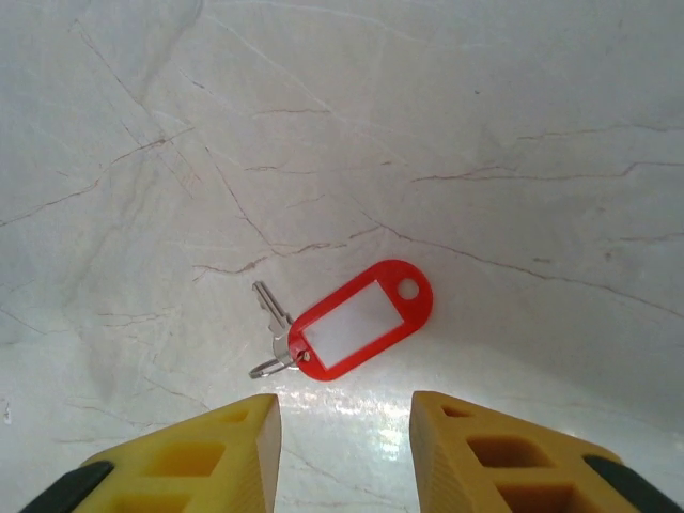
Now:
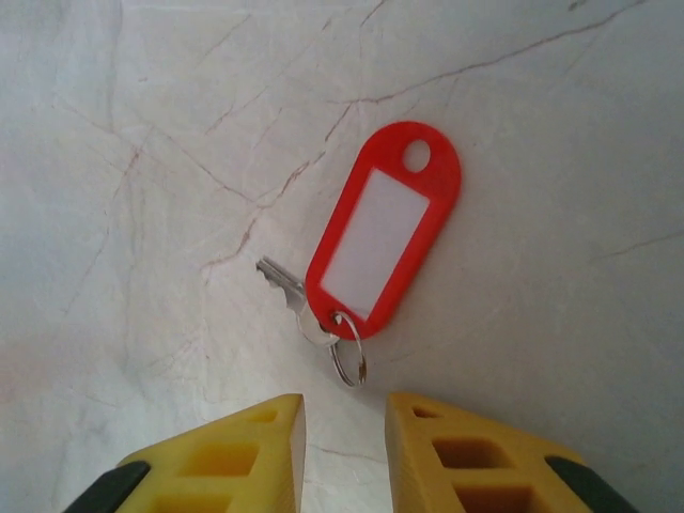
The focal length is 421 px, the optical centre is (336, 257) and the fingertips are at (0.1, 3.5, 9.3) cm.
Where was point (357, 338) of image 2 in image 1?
[313, 377]
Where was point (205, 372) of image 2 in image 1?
[163, 344]
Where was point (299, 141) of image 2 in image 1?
[329, 226]
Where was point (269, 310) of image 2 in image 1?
[250, 325]
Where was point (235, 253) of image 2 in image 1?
[235, 272]
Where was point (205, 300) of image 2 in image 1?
[188, 291]
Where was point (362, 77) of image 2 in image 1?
[396, 214]
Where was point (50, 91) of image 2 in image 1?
[73, 15]
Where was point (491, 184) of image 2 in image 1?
[445, 328]
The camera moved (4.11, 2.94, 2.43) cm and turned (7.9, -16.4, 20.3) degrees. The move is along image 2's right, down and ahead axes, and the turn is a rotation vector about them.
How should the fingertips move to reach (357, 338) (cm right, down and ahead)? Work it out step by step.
Match in image 1: (313, 377)
Lens distortion: small
Without the rotation = (313, 377) rotated by (-7.9, 16.4, -20.3) degrees = (494, 427)
Disparity in x = 494 - 357 = 137 px
Pixels from centre = 494 - 336 = 158 px
Depth = (focal length * move right - pixels from centre * move ahead) / disparity = (421 * 4.11 - 158 * 2.43) / 137 = (1730.31 - 383.94) / 137 = 1346.37 / 137 = 9.8 cm
Right of the camera = (x - centre x) * depth / focal length = (357 - 336) * 9.8 / 421 = 0.5 cm
Down from the camera = (y - centre y) * depth / focal length = (338 - 257) * 9.8 / 421 = 1.9 cm
Offset = (right, down, depth) - fingertips = (0.5, 1.9, 9.8) - (0.1, 3.5, 9.3) = (0.4, -1.6, 0.5) cm
Is that point where the fingertips would close? maybe
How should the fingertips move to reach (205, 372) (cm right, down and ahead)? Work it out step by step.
Match in image 1: (163, 344)
Lens distortion: small
Without the rotation = (163, 344) rotated by (-7.9, 16.4, -20.3) degrees = (335, 432)
Disparity in x = 335 - 205 = 130 px
Pixels from centre = 335 - 336 = -1 px
Depth = (focal length * move right - pixels from centre * move ahead) / disparity = (421 * 4.11 - (-1) * 2.43) / 130 = (1730.31 - (-2.43)) / 130 = 1732.74 / 130 = 13.3 cm
Right of the camera = (x - centre x) * depth / focal length = (205 - 336) * 13.3 / 421 = -4.1 cm
Down from the camera = (y - centre y) * depth / focal length = (372 - 257) * 13.3 / 421 = 3.6 cm
Offset = (right, down, depth) - fingertips = (-4.1, 3.6, 13.3) - (0.1, 3.5, 9.3) = (-4.2, 0.1, 4.0) cm
Is that point where the fingertips would close? no
